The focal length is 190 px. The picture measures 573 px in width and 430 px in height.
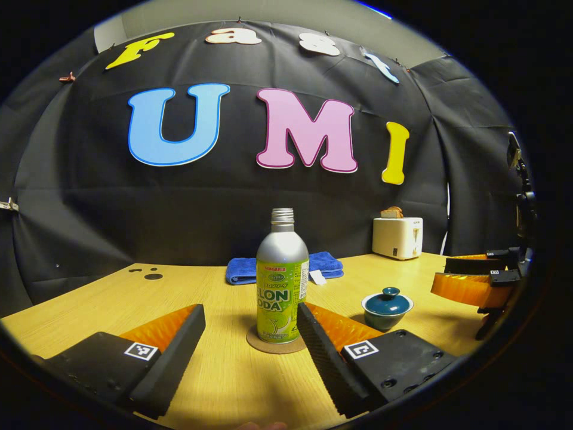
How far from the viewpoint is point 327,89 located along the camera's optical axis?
0.529 m

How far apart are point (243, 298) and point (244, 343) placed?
14.7 centimetres

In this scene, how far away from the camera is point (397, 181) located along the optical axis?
68.6cm

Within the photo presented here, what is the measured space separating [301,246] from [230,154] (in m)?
0.377

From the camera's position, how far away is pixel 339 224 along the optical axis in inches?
24.79

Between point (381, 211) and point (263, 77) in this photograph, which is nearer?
point (263, 77)

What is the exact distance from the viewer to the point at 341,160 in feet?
1.894

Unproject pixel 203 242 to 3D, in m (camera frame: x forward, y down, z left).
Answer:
(0.492, 0.087, 0.231)

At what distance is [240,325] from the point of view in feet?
0.775

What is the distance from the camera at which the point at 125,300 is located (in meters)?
0.228

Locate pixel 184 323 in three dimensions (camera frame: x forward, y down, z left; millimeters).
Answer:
(88, 78, 60)

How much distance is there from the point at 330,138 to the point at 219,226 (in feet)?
1.490

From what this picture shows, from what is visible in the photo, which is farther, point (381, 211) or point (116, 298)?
point (381, 211)

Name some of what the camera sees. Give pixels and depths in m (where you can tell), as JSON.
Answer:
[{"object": "water bottle", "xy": [282, 280]}, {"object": "folded blue towel", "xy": [244, 269], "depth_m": 0.444}, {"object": "white toaster", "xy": [397, 236], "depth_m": 0.606}, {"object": "teacup", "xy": [387, 306], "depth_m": 0.204}, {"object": "round coaster", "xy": [276, 348], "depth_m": 0.183}, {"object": "wooden table", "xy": [107, 304], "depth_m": 0.190}]

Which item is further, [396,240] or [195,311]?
[396,240]

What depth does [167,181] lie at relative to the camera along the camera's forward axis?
423 mm

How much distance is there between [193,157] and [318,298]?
0.476 meters

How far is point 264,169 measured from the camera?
0.504m
